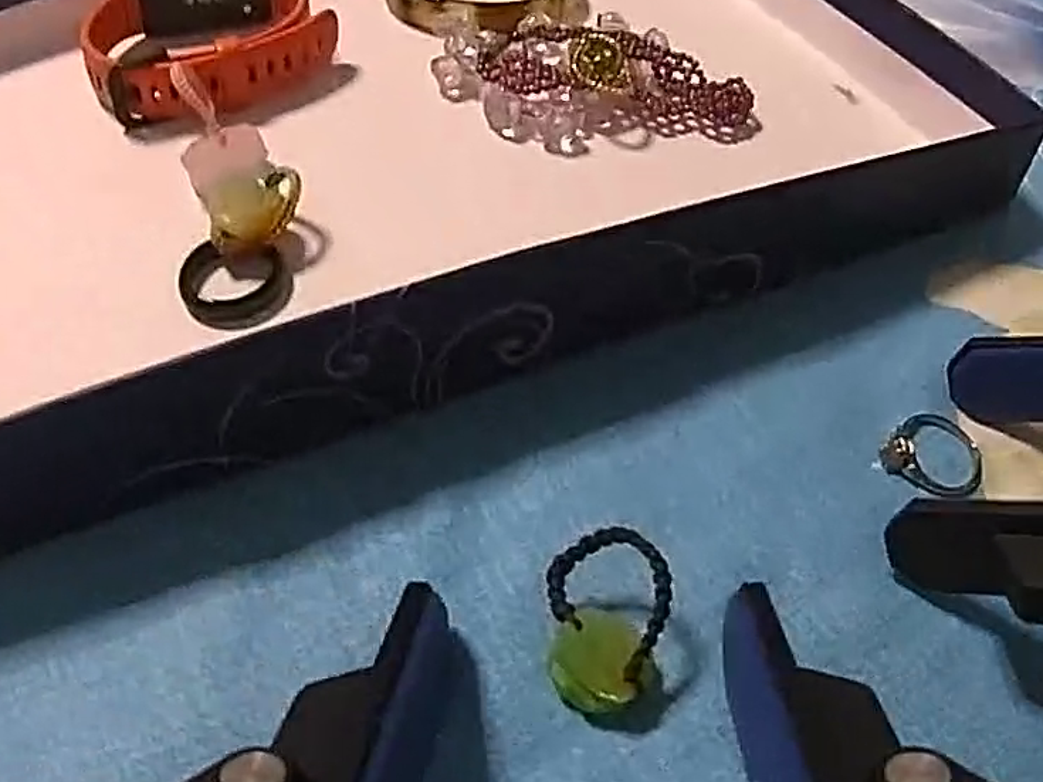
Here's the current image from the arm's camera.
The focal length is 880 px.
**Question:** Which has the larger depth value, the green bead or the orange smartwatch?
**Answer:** the orange smartwatch

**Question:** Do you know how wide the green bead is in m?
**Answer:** 0.014m

